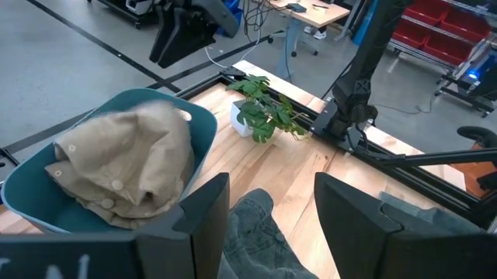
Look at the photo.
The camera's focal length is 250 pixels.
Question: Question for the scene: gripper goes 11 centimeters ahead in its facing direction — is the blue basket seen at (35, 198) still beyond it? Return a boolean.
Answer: True

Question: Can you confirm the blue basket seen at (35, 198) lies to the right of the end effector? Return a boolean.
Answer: False

